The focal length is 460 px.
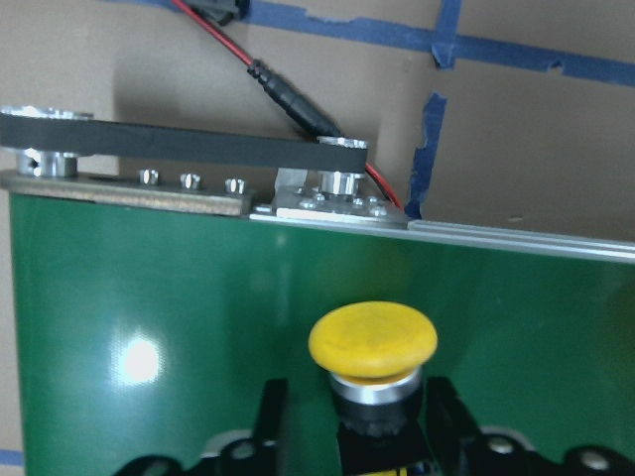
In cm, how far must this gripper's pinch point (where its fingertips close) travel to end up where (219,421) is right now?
4.9

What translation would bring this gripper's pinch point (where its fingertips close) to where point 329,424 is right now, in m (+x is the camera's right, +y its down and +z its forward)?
(-0.009, 0.010, 0.007)

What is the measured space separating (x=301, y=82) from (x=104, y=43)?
3.42 inches

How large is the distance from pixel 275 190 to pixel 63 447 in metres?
0.133

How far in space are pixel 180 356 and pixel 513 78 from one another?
0.608 ft

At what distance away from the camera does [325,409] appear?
166 millimetres

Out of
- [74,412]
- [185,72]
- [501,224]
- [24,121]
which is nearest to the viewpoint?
[24,121]

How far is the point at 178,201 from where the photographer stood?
0.146 meters

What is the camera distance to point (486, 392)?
6.60 inches

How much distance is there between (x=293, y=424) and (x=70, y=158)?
11.9 cm

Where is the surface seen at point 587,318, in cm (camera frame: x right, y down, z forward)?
(9.5, 2.8, 16.3)

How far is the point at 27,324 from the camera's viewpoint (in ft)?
0.510

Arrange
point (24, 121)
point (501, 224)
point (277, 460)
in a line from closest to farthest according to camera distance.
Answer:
point (277, 460)
point (24, 121)
point (501, 224)

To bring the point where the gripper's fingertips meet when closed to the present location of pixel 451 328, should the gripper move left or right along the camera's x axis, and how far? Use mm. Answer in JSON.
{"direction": "right", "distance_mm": 34}

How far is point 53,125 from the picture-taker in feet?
0.469

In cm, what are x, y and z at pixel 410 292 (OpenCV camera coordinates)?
(3.1, 1.8, 15.7)

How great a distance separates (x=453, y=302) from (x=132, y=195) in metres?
0.112

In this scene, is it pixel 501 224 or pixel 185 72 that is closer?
pixel 185 72

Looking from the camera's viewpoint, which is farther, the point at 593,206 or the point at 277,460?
the point at 593,206

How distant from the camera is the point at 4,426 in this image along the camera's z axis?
24.5cm

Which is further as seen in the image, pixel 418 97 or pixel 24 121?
pixel 418 97

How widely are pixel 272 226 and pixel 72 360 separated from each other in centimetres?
8.3

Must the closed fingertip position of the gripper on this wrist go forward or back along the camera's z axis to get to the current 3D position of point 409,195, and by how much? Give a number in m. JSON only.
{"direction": "forward", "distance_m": 0.061}

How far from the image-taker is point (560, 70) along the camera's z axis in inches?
8.28

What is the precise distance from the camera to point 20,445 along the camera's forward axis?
248 mm

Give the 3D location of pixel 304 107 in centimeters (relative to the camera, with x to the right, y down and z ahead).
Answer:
(-0.7, -5.8, 20.3)

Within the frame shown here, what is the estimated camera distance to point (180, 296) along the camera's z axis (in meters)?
0.154
